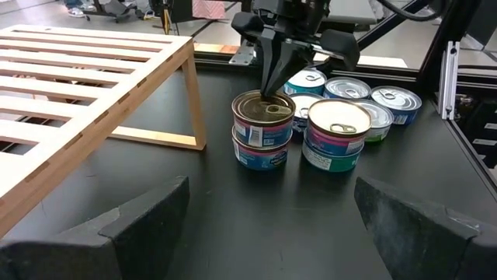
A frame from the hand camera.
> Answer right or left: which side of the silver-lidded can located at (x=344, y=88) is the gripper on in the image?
left
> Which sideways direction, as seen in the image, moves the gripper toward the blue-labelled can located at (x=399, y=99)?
right
